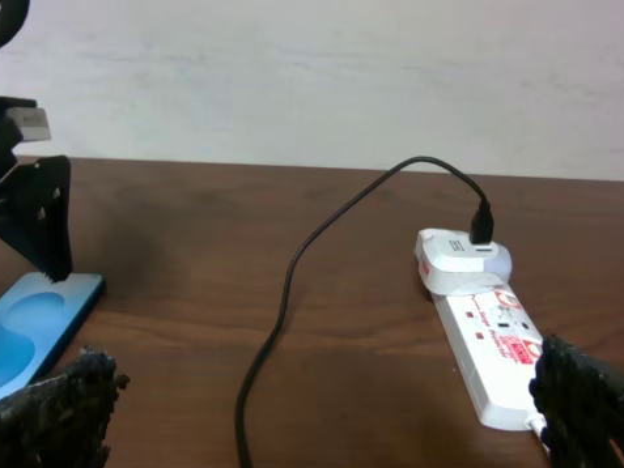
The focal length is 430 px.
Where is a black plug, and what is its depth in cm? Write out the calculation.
Position in the image: (483, 220)
Edges: (480, 244), (485, 201)
Apparent size = √((485 − 480)² + (244 − 201)²) = 43 px
True size ≈ 3.4 cm
Depth = focal length × true size ÷ apparent size = 430 × 3.4 ÷ 43 = 34.0 cm
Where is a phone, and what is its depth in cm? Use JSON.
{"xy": [7, 351], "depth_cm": 29.3}
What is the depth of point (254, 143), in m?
0.596
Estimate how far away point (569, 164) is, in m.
0.602
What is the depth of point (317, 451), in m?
0.249
